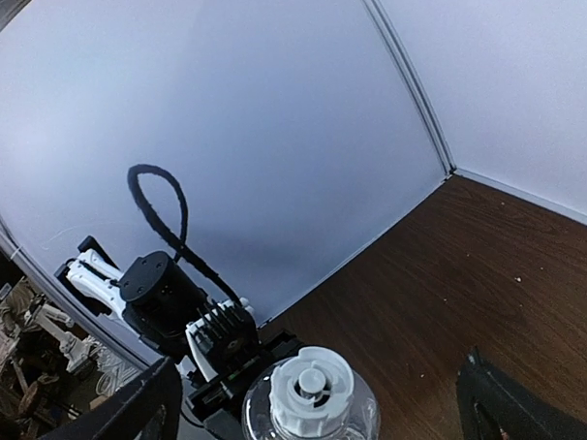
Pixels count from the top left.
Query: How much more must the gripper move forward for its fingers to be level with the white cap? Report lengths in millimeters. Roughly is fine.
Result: 6 mm
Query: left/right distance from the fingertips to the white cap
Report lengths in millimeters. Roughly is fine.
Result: 3 mm to the left
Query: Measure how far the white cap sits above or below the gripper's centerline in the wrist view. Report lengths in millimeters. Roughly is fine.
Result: 18 mm down
